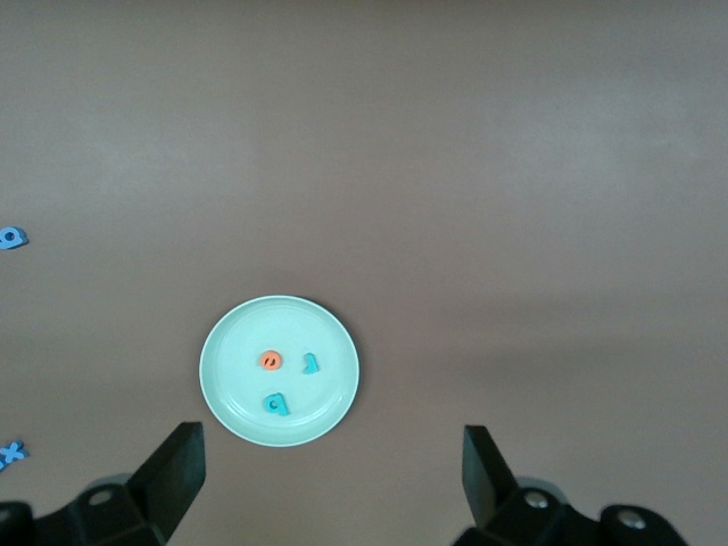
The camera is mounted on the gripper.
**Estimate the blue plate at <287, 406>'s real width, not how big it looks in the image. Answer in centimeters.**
It measures about 19.8 centimeters.

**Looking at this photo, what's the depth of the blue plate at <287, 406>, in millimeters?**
577 millimeters from the camera.

